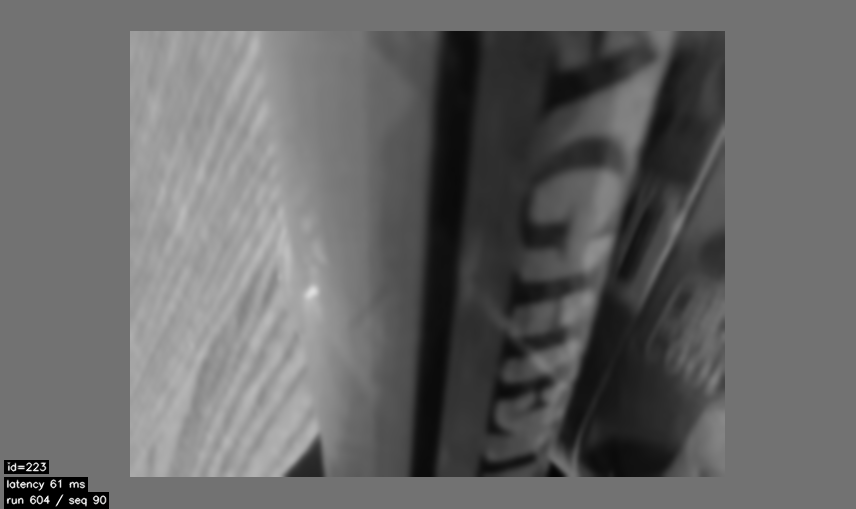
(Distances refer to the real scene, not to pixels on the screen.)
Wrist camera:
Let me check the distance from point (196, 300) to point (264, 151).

72 millimeters

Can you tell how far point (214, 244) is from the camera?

141 millimeters

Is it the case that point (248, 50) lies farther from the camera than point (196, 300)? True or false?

false

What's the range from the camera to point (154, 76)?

123 millimeters

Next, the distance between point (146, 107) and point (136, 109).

5 millimeters

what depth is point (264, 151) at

121 millimeters

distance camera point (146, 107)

128 millimeters

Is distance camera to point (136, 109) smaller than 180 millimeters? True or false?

true

